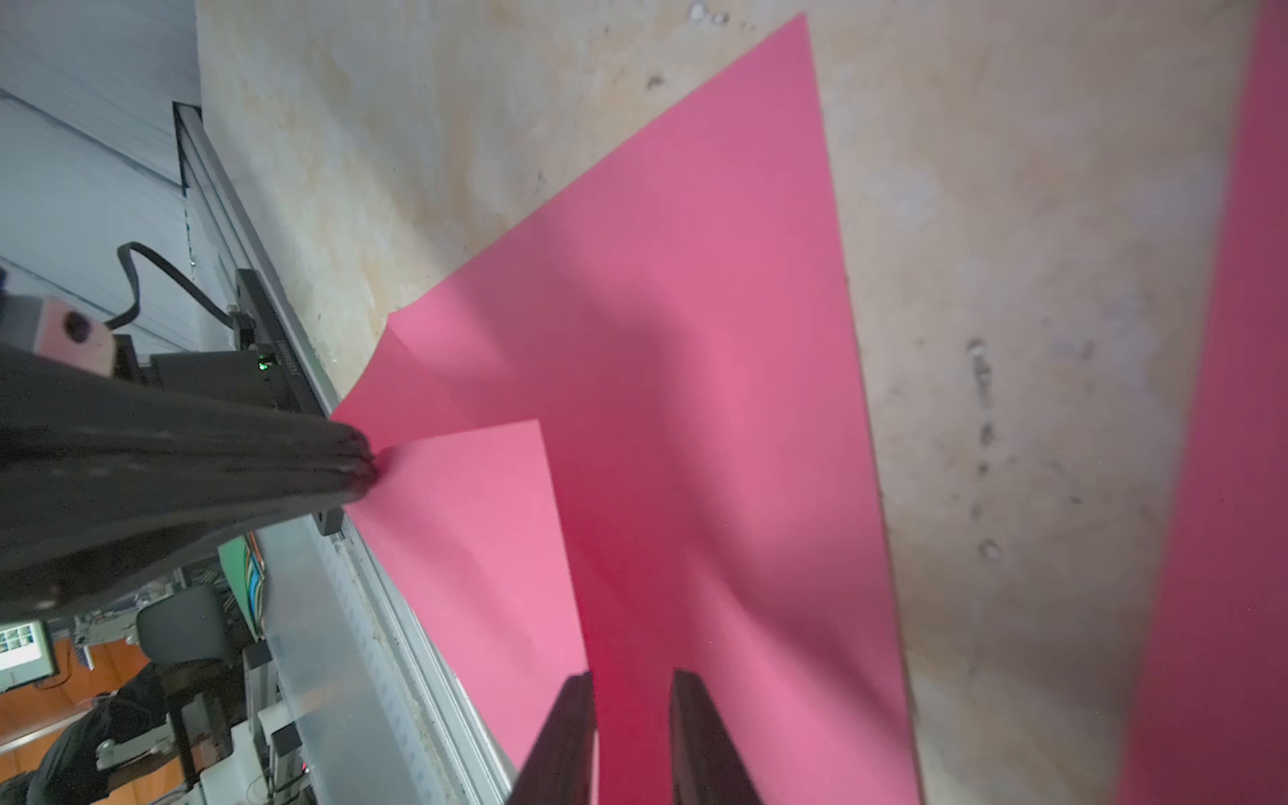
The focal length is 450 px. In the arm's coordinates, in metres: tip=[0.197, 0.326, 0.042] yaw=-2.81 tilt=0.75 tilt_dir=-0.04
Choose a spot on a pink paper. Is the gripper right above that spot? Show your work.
Pink paper: at (651, 323)
Where the gripper would land: (709, 619)
Offset right in the image ~ -0.017 m
Offset up in the image ~ 0.069 m
Image right, in the arm's axes = (cos(yaw), sin(yaw)) = (cos(-2.81), sin(-2.81)) = (-0.946, -0.326)
Image up, in the arm's axes = (-sin(yaw), cos(yaw)) = (0.326, -0.946)
Move = offset right * image right + offset up * image up = -0.017 * (-0.946, -0.326) + 0.069 * (0.326, -0.946) = (0.039, -0.060) m
Goal = tip + move = (0.197, 0.326) + (0.039, -0.060) = (0.236, 0.266) m
Distance to move = sqrt(0.039**2 + (-0.060)**2) = 0.072 m
Lined up (within 0.02 m)? 0.072 >= 0.02, so no
